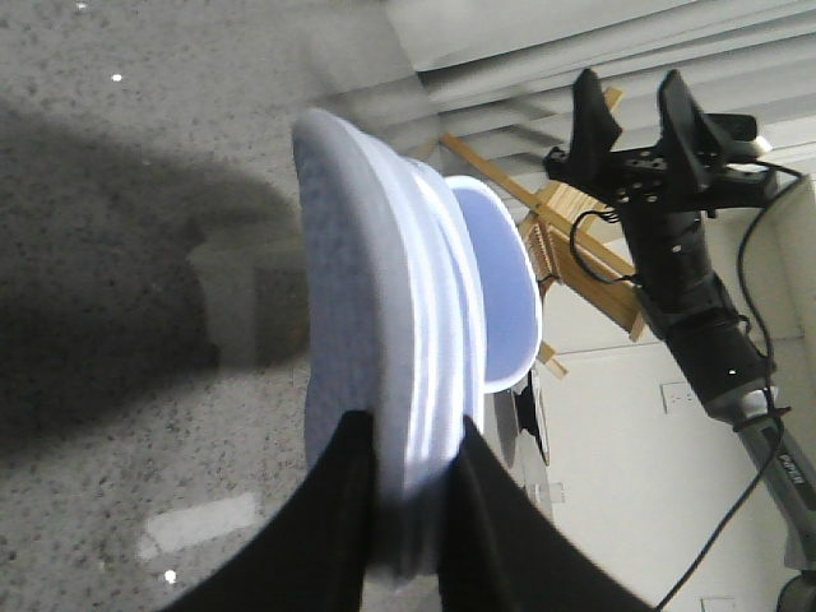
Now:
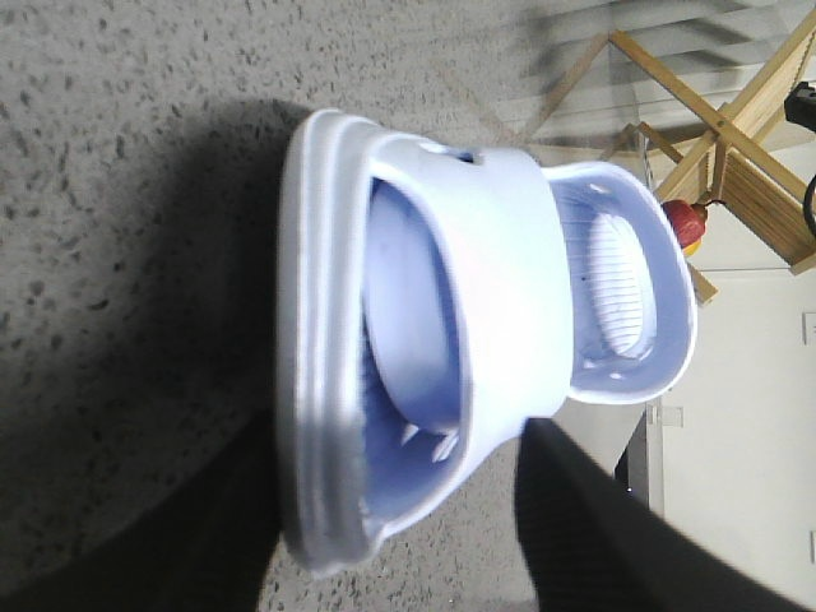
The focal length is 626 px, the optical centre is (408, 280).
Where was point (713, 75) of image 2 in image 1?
[541, 175]
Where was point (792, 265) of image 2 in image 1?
[629, 332]
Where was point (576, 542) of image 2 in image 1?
on the gripper
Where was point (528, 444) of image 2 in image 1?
on the gripper
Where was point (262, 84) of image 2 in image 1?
out of view
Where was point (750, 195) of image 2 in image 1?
[577, 269]
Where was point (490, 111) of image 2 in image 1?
[288, 169]
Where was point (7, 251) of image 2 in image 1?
out of view
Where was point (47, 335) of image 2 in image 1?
out of view
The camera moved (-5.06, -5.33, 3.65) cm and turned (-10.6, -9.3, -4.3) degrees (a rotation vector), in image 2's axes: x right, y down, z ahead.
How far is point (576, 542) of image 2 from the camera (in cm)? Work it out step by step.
Same point in image 1: it moves with the camera, so can't triangulate
Depth ≈ 8.7 cm
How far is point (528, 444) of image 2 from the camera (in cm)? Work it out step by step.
Same point in image 1: it moves with the camera, so can't triangulate
Depth ≈ 10.9 cm
